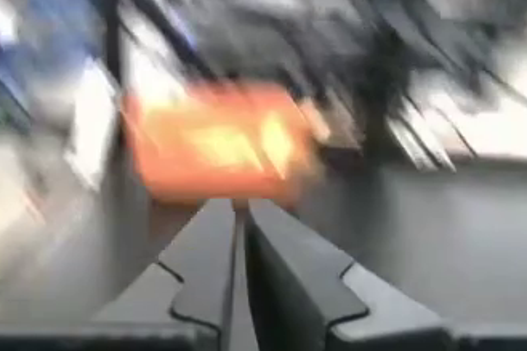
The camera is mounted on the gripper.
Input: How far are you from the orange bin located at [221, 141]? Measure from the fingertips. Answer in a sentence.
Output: The Euclidean distance from the gripper fingertips to the orange bin located at [221, 141] is 445 mm.
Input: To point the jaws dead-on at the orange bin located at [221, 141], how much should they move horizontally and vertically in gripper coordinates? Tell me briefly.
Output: Go 21 mm right and 151 mm down.
